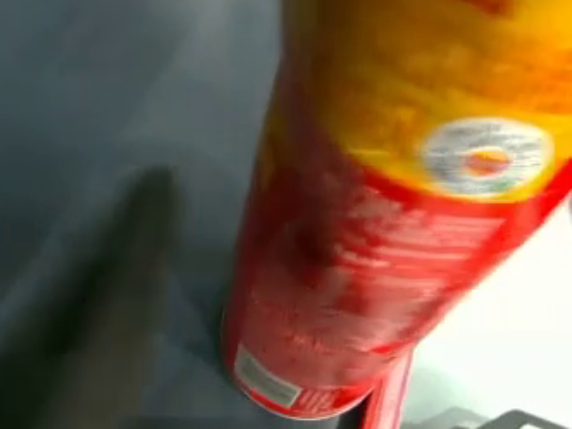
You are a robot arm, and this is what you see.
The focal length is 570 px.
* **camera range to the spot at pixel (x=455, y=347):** 46.4 in
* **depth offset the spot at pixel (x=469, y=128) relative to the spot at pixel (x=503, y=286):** -47.1 in
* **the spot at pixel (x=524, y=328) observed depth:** 48.0 in
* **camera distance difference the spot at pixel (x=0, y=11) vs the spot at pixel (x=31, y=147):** 1.6 in
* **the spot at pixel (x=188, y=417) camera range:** 8.2 in
